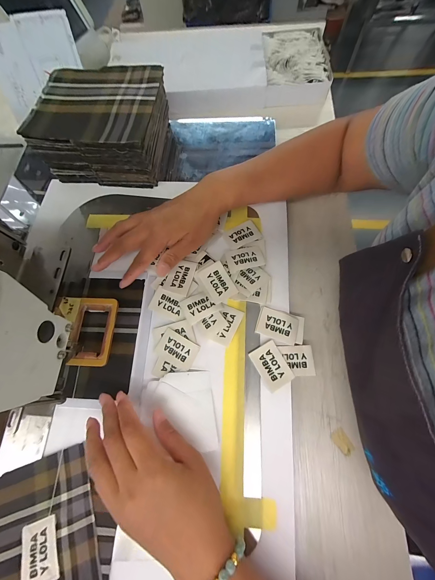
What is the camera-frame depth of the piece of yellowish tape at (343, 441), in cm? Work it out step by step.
Edge pixels: (334, 430), (351, 454)
Real span across the line of sight ≈ 3.3 cm
Span in the image = √((351 − 334)² + (454 − 430)²) = 29 px
Focal length ≈ 220 px
Distance = focal length × real span / span in the image = 220 × 3.3 / 29 = 25.0 cm
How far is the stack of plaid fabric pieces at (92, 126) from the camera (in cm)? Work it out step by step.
Edge pixels: (17, 130), (168, 130)
Real span across the line of sight ≈ 23.7 cm
Span in the image = 168 − 17 = 151 px
Distance = focal length × real span / span in the image = 220 × 23.7 / 151 = 34.5 cm
